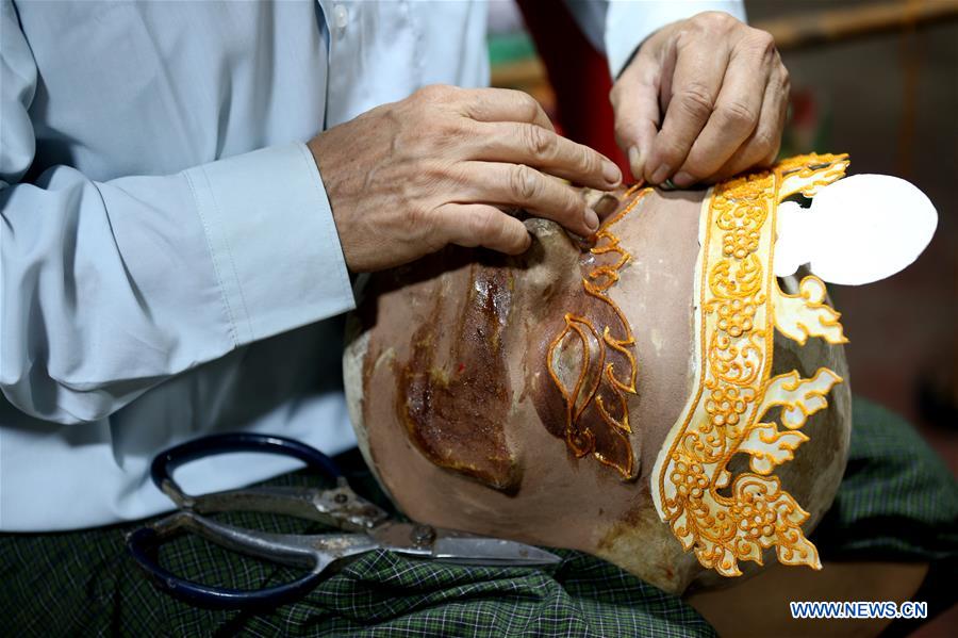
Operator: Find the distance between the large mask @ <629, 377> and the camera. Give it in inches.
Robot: ~28.4 in
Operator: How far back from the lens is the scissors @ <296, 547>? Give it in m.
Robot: ~0.786 m
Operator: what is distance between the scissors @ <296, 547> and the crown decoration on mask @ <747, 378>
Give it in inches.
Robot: ~10.8 in
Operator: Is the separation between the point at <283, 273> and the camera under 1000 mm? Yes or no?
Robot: yes
